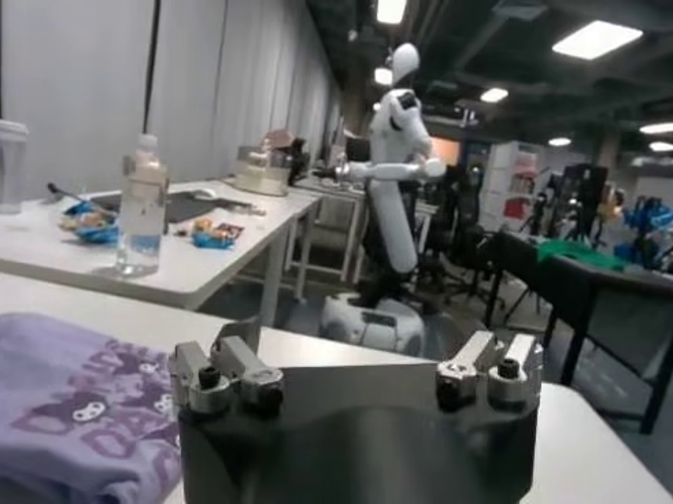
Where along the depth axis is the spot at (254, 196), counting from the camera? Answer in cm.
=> Somewhere near 216.2 cm.
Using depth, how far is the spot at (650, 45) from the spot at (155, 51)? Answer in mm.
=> About 6086 mm apart.
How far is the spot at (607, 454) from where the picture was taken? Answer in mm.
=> I'd estimate 485 mm.
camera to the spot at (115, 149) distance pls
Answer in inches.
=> Around 110.9 in.
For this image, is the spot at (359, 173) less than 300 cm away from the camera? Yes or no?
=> yes
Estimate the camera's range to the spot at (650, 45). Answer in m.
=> The spot at (650, 45) sits about 5.715 m away.
